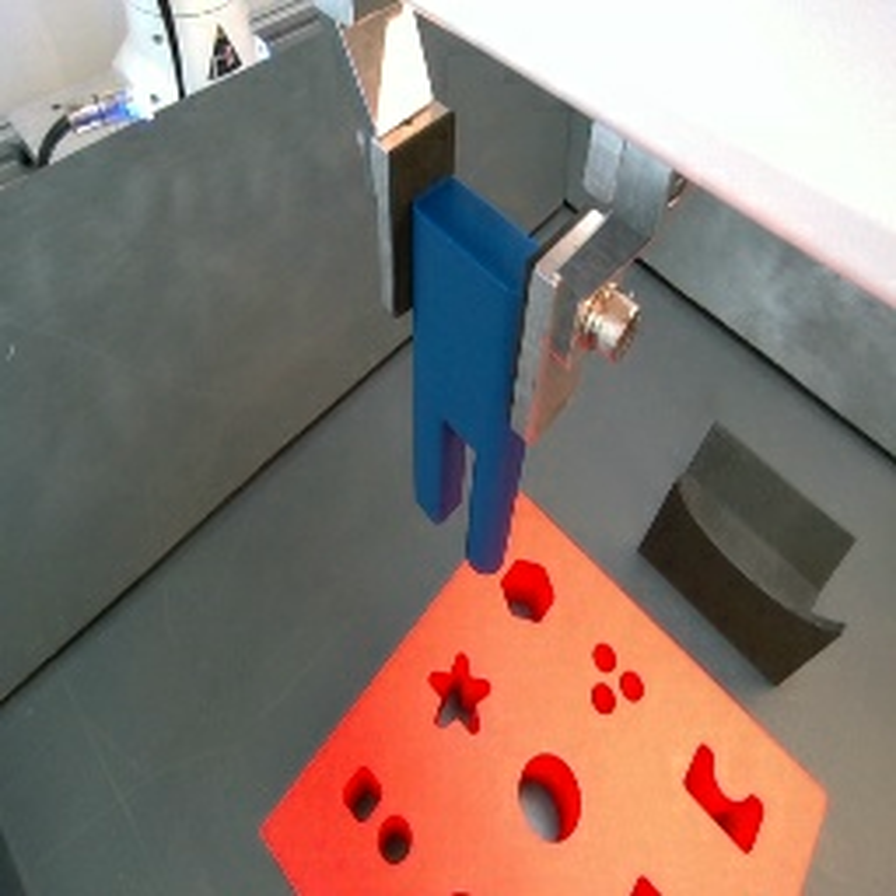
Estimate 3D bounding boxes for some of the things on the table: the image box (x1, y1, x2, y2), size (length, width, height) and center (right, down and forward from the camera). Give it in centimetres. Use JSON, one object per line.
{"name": "black curved block", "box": [640, 427, 854, 682], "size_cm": [11.7, 10.7, 6.1], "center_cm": [22.7, 5.1, 41.1]}

